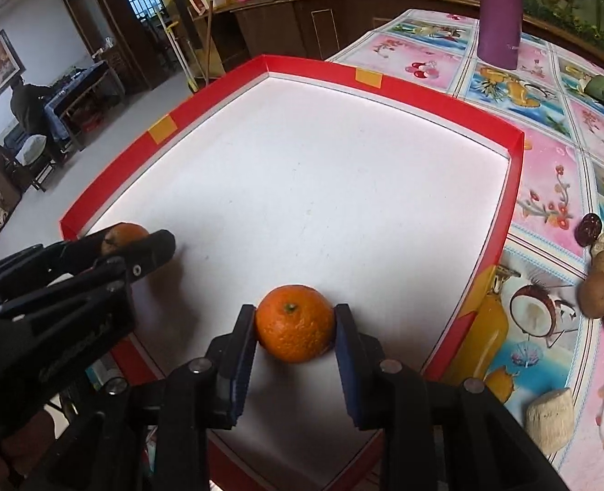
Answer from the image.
The camera sees point 192,305 at a depth of 5.6 inches.
A string stretched from the white floor located at 319,197 to point 530,264 would measure 5.4 inches.
Of the two, point 194,78 and the white floor located at 319,197, the one nearest the camera is the white floor located at 319,197.
